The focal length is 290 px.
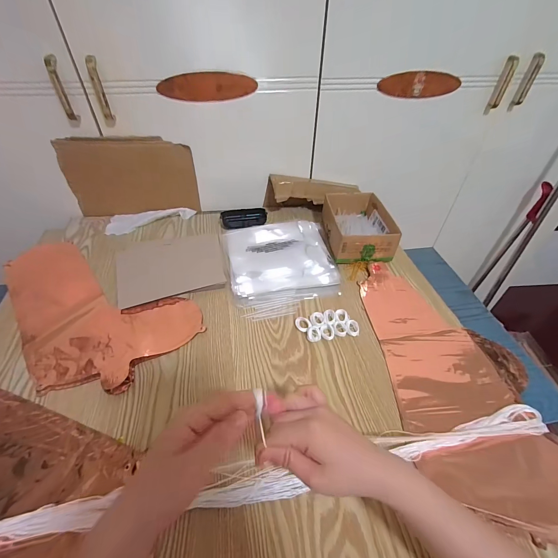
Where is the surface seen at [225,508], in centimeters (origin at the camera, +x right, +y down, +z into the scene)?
(-5.9, 25.2, 32.2)

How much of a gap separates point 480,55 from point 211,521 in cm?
168.7

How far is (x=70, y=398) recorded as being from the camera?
1.336 ft

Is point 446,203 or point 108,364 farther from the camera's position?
point 446,203

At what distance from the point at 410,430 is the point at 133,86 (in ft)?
2.55

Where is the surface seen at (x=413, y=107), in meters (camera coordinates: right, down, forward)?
(0.404, -0.516, 0.881)

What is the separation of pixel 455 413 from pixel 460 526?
7.50 inches

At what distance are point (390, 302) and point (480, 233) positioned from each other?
0.79 m

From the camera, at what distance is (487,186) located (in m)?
1.02

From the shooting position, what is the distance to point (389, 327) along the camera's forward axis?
0.51 m

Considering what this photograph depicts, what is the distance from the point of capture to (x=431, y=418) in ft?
1.32

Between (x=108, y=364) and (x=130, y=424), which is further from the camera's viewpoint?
(x=108, y=364)

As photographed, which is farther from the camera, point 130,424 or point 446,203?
point 446,203

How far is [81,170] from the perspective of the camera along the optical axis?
67.3 cm

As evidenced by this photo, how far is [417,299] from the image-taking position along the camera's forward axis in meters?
0.55

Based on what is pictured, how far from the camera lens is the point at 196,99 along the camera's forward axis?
2.005 feet

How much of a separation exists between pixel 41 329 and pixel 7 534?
0.28 meters

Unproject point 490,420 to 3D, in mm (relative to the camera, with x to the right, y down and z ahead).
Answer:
(283, 190, 393)

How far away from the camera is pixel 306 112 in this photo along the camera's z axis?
67.4cm

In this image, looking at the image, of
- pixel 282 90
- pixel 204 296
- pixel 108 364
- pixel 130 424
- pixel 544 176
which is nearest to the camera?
pixel 130 424

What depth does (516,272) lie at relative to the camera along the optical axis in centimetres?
223.9

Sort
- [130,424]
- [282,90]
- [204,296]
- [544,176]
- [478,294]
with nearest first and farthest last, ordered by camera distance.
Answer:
[130,424]
[204,296]
[282,90]
[544,176]
[478,294]

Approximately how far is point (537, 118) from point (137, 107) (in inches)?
42.07
